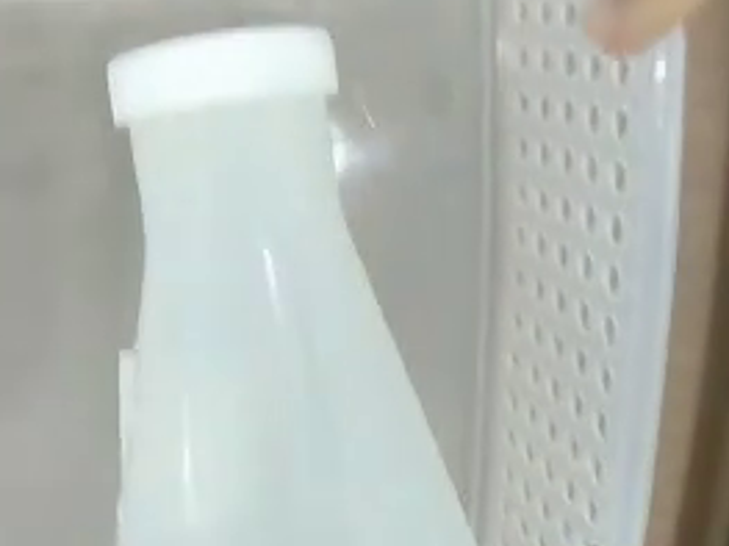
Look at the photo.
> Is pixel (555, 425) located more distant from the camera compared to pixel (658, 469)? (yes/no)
no
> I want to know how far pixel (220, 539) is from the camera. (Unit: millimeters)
203
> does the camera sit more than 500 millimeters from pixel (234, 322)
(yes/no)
no
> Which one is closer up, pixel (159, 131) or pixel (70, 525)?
pixel (159, 131)
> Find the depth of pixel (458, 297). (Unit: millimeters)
287
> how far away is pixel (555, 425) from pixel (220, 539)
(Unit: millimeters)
95
